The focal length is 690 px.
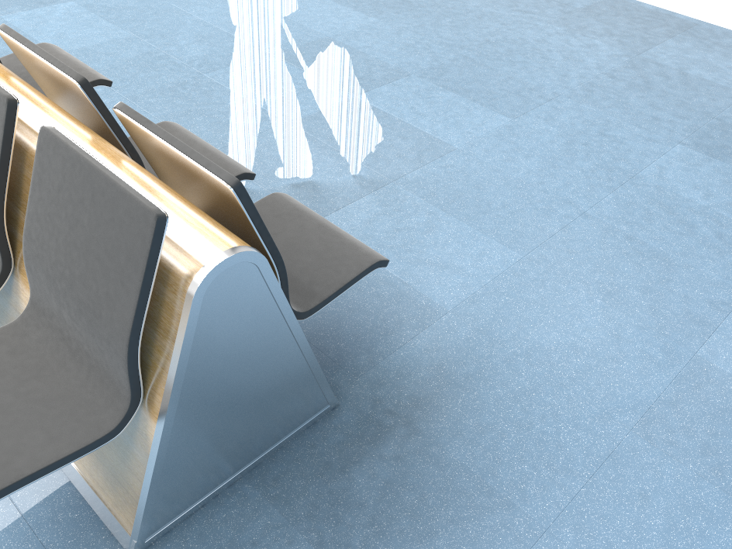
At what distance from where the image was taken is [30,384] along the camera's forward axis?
1.67 meters

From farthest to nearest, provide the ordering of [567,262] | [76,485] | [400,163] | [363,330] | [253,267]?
1. [400,163]
2. [567,262]
3. [363,330]
4. [76,485]
5. [253,267]

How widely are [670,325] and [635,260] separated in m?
0.39

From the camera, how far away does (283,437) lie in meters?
2.02

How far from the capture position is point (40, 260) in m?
1.69

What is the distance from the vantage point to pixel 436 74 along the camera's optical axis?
417cm

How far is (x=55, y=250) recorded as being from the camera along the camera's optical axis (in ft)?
5.36

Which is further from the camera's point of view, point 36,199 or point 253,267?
point 36,199

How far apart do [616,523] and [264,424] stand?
3.35ft

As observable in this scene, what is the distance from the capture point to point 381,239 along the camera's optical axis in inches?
112

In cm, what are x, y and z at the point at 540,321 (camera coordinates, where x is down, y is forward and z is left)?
(17, 253, -64)

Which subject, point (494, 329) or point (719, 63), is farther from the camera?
point (719, 63)

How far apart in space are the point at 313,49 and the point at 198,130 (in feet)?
4.06

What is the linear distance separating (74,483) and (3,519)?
187 millimetres

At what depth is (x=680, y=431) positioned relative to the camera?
2.18 metres

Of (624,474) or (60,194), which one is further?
(624,474)

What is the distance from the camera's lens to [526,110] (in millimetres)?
3865

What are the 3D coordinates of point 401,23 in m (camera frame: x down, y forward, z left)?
(-1.74, 4.78, -0.24)

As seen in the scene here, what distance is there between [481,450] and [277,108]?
165 centimetres

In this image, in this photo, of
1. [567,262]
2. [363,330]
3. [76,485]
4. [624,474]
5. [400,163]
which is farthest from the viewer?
[400,163]

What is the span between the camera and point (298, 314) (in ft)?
6.27

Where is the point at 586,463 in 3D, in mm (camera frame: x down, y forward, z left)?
(568, 2061, -663)

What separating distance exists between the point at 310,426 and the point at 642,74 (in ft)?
11.3
